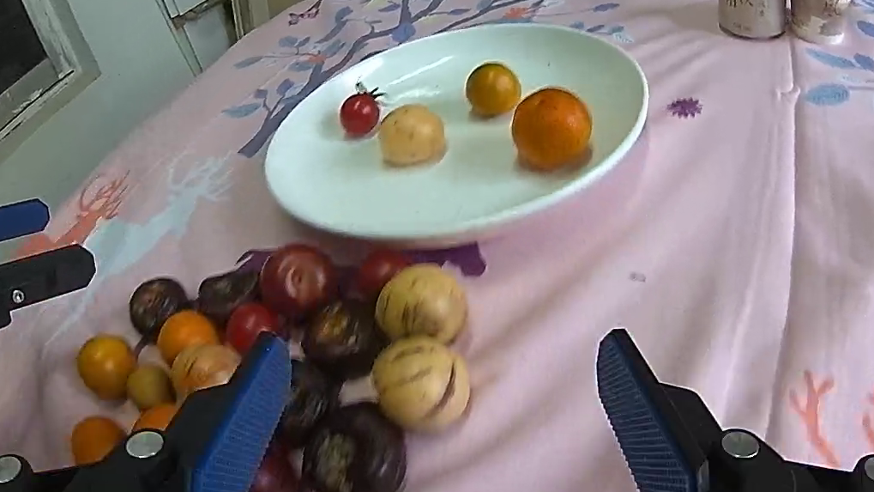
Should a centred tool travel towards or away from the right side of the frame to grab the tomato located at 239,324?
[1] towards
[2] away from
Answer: 2
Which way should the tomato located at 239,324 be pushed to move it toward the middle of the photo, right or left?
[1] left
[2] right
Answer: 2
